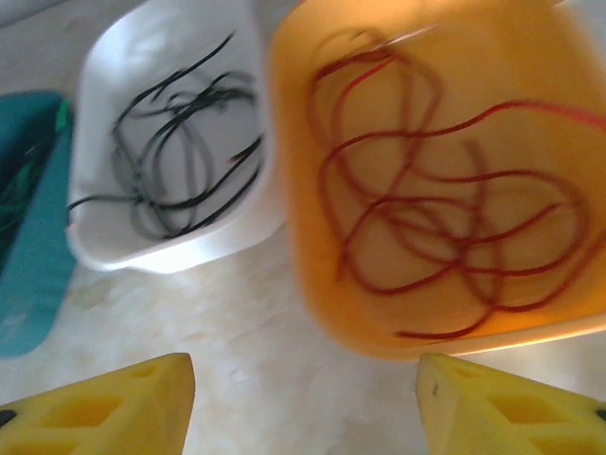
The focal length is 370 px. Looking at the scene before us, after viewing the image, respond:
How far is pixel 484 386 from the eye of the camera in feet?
0.24

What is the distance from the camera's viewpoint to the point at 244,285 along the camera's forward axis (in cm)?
27.2

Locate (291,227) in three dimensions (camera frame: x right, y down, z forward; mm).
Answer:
(-7, -3, 213)

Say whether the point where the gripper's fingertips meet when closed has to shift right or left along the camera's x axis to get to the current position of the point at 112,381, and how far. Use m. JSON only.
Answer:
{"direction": "left", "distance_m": 0.039}

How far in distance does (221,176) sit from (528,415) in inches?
10.91

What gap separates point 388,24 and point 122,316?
0.30 m

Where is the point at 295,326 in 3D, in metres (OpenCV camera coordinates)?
(-0.005, 0.063, 0.249)

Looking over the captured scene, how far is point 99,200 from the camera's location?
1.029 feet

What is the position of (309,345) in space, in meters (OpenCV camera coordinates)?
(0.004, 0.074, 0.241)

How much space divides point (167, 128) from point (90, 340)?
7.82 inches

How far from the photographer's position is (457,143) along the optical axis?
0.24 meters

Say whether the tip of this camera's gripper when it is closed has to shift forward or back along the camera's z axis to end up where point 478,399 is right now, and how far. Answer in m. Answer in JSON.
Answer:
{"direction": "back", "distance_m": 0.026}

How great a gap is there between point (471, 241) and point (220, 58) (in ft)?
0.87

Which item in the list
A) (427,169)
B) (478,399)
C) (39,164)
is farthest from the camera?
(39,164)

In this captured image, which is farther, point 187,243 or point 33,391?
point 33,391

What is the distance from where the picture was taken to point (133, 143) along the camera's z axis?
1.173 ft

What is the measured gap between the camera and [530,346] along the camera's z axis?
0.650ft

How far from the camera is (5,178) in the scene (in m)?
0.40

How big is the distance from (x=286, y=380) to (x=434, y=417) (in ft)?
0.56

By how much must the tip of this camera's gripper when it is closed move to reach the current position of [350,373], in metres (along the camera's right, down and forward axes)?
(0.028, 0.051, 0.133)

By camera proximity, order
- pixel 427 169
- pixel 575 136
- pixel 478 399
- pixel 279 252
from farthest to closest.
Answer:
pixel 279 252 > pixel 427 169 > pixel 575 136 > pixel 478 399

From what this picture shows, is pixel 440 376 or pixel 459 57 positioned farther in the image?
pixel 459 57

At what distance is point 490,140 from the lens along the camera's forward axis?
0.778 ft

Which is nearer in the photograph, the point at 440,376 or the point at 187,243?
the point at 440,376

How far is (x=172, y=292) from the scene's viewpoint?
292 millimetres

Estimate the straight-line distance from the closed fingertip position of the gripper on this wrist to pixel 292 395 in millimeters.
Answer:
157

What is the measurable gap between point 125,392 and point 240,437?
19.5 cm
